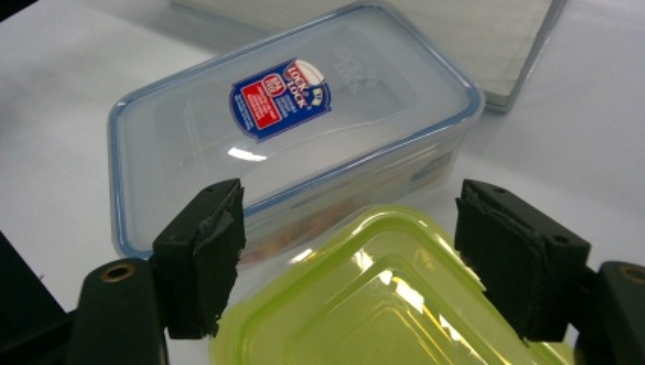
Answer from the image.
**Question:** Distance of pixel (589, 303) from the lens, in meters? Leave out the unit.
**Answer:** 0.06

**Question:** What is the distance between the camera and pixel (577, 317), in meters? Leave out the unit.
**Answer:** 0.07

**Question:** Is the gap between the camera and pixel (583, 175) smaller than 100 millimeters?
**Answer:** No

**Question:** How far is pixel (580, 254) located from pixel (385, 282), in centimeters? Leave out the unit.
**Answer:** 13

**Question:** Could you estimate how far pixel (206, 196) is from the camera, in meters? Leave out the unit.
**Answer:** 0.09

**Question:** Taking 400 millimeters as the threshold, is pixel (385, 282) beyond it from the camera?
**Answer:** No

